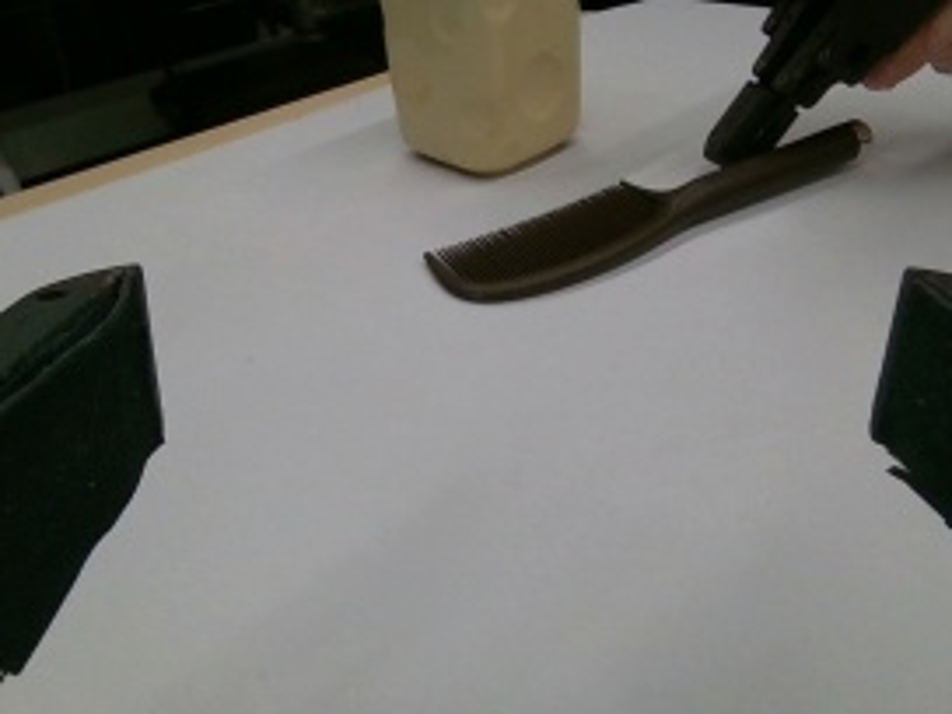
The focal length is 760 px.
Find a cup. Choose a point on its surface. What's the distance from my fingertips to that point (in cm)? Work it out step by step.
Where the fingertips would meet: at (529, 308), depth ≈ 11.2 cm
Cup: at (481, 40), depth ≈ 35.8 cm
Forward = object depth - fingertip depth = 35.8 - 11.2 = 24.6 cm
Right of the fingertips ≈ -0.1 cm
Down from the fingertips ≈ -12.2 cm
Total distance = √(forward² + right² + down²) = √(24.6² + (-0.1)² + (-12.2)²) = 27.5 cm
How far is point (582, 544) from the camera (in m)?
0.199
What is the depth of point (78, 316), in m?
0.082
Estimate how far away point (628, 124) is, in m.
0.452
